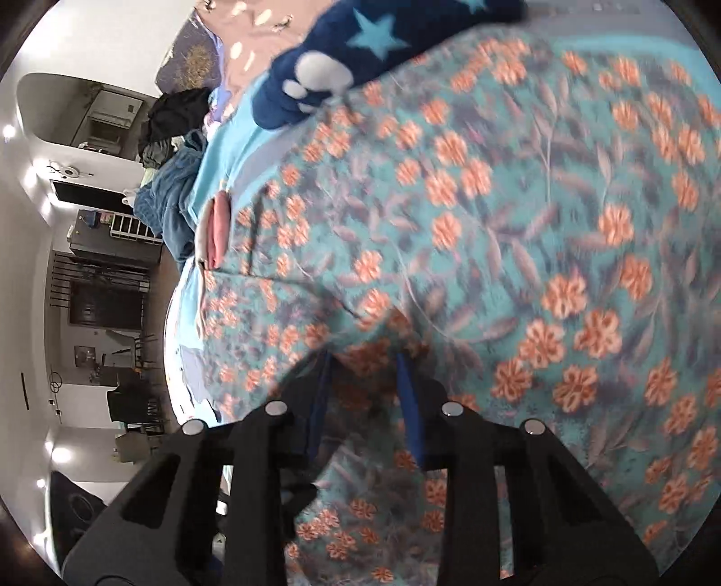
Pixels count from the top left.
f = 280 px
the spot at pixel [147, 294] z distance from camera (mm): 3434
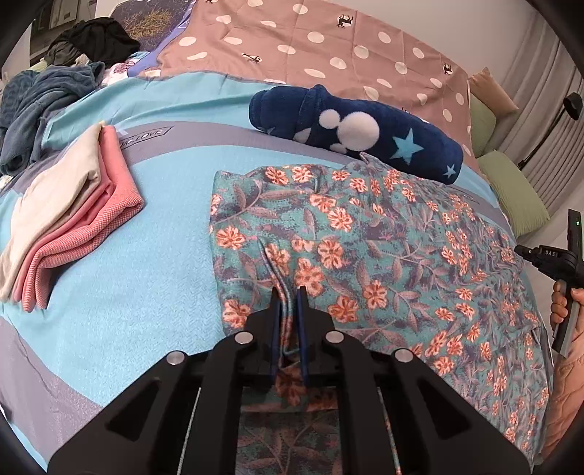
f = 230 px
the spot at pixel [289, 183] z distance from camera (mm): 172
